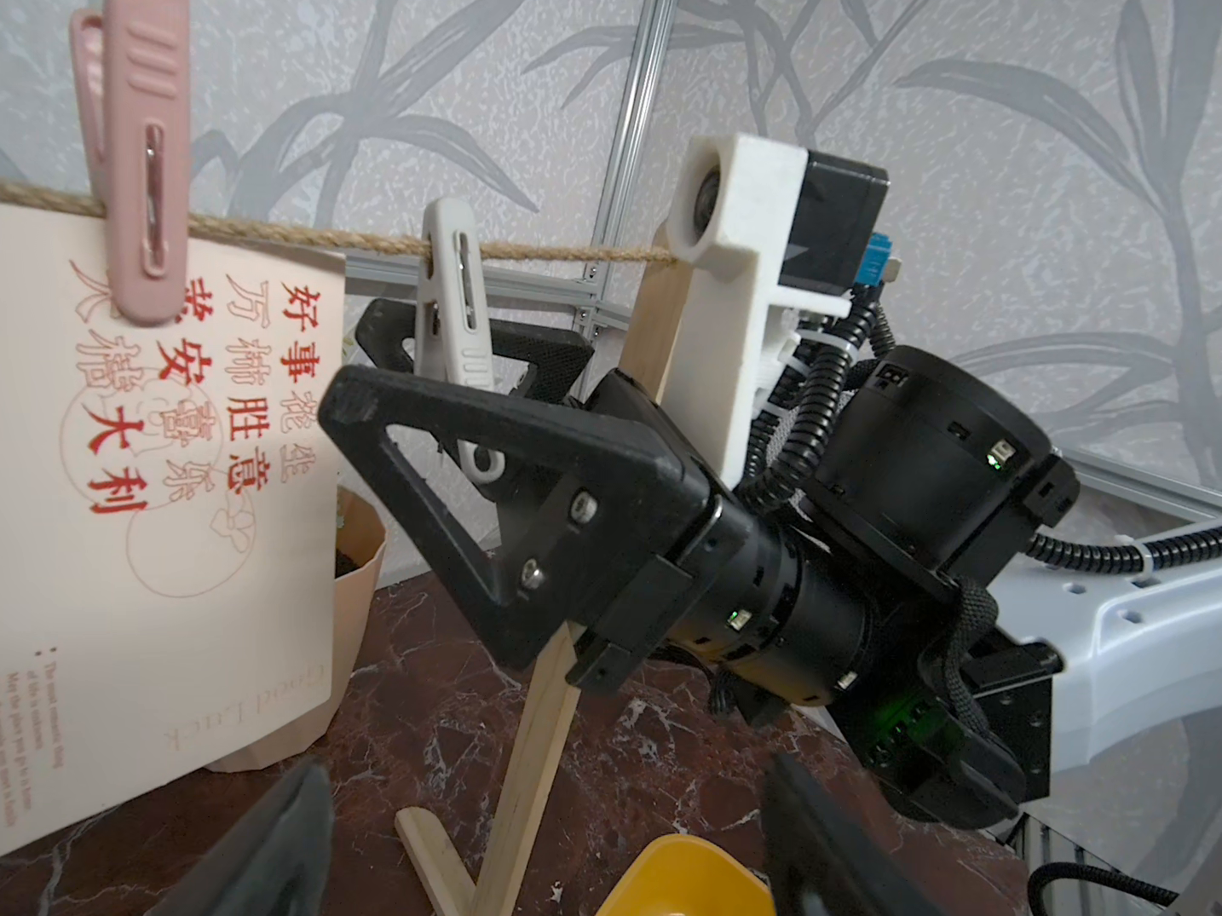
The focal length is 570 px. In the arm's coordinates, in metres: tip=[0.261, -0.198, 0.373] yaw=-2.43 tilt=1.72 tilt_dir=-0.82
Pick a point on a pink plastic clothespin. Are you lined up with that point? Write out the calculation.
Pink plastic clothespin: at (131, 47)
Going straight down, the gripper lands: below the picture
Gap right in the picture ≈ -0.099 m
Gap up in the picture ≈ 0.048 m
Picture right, in the arm's axes = (cos(yaw), sin(yaw)) = (cos(-2.43), sin(-2.43)) = (-0.757, -0.653)
Picture up, in the arm's axes = (-sin(yaw), cos(yaw)) = (0.653, -0.757)
Move = gap right × picture right + gap up × picture up = -0.099 × (-0.757, -0.653) + 0.048 × (0.653, -0.757) = (0.106, 0.028) m
New position = tip + move = (0.261, -0.198) + (0.106, 0.028) = (0.367, -0.170) m
Distance to move = √(0.106² + 0.028²) = 0.110 m
Lined up (within 0.02 m)? 0.110 ≥ 0.02, so no
